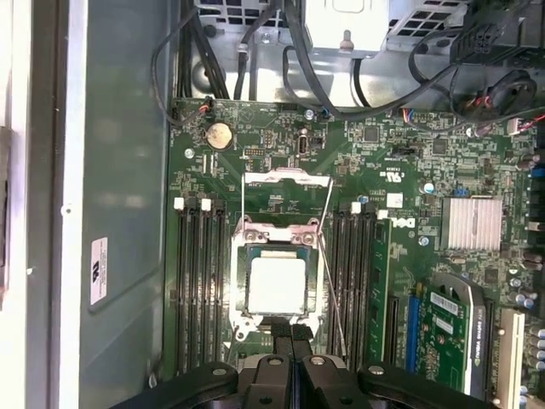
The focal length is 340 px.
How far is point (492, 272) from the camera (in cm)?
28.5
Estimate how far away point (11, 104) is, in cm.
28.8
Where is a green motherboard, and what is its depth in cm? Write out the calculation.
Position in the image: (390, 174)
Edges: (166, 238), (521, 253)
Size in pixels = √((521 − 166)² + (253 − 238)²) = 355 px
Real size ≈ 30.0 cm
Depth = focal length × real size / size in pixels = 340 × 30.0 / 355 = 28.7 cm
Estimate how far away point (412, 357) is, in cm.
27.7
